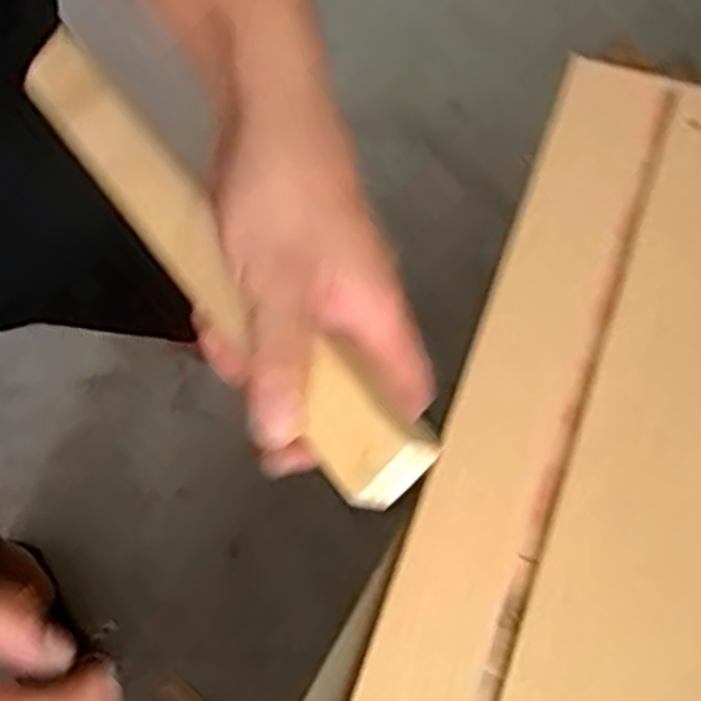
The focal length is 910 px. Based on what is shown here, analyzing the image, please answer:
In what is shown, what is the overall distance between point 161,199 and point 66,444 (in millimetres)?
957

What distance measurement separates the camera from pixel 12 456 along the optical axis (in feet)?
4.149

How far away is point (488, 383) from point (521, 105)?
1.059 metres

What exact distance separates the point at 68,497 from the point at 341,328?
1.016 meters

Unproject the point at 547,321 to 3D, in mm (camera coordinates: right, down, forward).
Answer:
(97, -14, 447)

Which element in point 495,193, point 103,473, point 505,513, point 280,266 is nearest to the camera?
point 280,266

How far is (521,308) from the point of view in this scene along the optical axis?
1.463 feet

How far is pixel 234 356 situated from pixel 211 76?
11.0 centimetres

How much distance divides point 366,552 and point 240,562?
18.4 cm

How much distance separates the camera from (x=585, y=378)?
44.1 centimetres

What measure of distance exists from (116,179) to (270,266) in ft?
0.357

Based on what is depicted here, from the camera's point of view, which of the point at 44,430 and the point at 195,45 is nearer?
the point at 195,45

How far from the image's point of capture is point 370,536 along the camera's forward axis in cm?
133.1

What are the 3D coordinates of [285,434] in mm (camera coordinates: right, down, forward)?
(-23, 30, 326)

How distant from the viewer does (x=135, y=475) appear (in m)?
1.241

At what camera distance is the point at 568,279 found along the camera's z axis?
45.5 cm

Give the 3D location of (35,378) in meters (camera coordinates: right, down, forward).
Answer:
(-0.434, 0.039, 1.273)

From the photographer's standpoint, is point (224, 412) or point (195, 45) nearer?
point (195, 45)

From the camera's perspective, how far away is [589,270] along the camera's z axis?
1.503 ft

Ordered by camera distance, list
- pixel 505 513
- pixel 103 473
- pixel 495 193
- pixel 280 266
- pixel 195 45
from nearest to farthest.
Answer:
pixel 280 266
pixel 195 45
pixel 505 513
pixel 103 473
pixel 495 193

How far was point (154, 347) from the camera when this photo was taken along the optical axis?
1.277 metres

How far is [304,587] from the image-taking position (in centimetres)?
131.4

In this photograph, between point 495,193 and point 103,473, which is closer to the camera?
point 103,473
